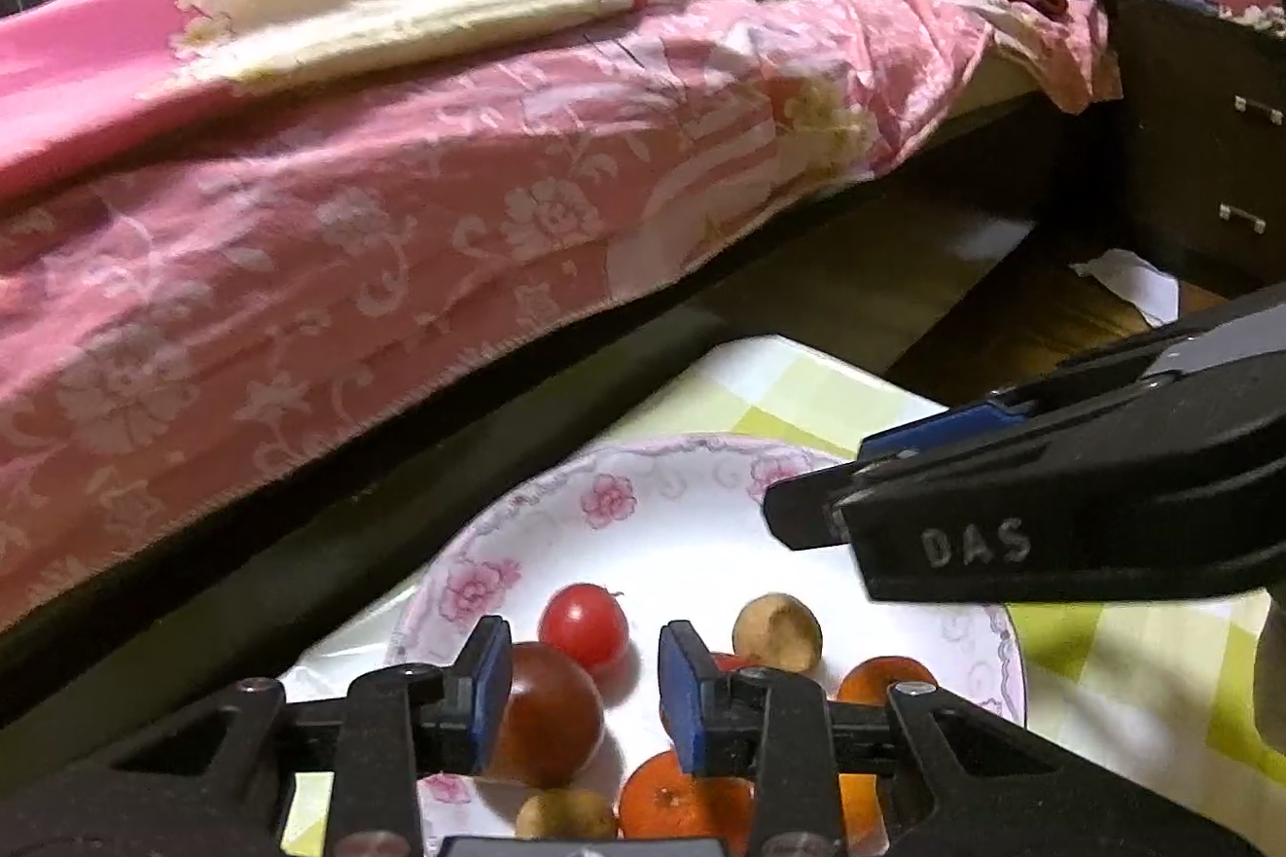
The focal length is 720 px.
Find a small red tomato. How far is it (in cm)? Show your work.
Pixel: (585, 626)
Endpoints: (550, 599), (626, 651)
Apparent size = √((626 - 550)² + (651 - 599)²) = 92 px
Real size ≈ 2.8 cm
Distance from the camera = focal length · real size / apparent size = 720 · 2.8 / 92 = 21.9 cm
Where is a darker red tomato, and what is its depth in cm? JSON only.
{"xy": [549, 727], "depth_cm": 17.8}
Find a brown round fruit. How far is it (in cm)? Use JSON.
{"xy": [777, 631], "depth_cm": 20.1}
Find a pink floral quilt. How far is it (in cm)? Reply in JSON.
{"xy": [286, 231], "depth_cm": 20.7}
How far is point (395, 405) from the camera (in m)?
0.248
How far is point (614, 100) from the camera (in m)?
0.273
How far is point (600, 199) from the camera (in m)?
0.277
